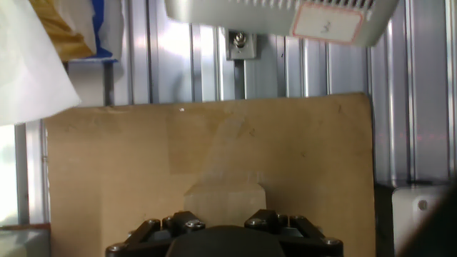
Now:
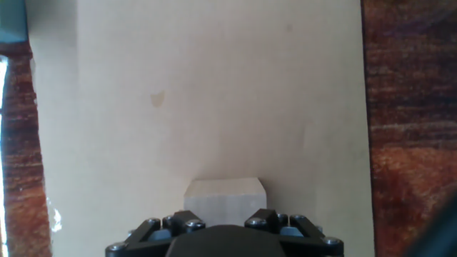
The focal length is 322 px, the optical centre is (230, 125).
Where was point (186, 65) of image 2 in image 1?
out of view
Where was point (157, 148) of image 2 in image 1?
out of view
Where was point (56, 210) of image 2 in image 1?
out of view
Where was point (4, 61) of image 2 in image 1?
out of view
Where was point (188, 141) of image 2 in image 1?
out of view
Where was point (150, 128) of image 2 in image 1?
out of view
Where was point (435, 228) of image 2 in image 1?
out of view
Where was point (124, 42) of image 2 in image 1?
out of view
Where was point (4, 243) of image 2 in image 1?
out of view
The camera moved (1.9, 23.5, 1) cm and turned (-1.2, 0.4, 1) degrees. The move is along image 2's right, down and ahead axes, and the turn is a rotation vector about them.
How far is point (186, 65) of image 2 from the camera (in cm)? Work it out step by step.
Match in image 1: out of view, so can't triangulate
Depth ≈ 28.6 cm
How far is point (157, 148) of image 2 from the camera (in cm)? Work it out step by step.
Match in image 1: out of view, so can't triangulate
Depth ≈ 28.7 cm
